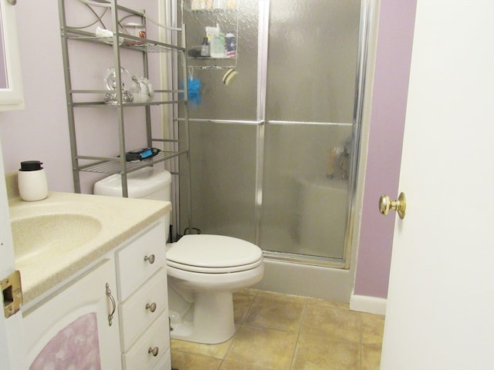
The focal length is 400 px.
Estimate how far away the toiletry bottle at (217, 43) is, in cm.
231.2
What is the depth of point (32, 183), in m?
1.39
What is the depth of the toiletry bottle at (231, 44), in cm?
229.9
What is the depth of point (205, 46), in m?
2.33
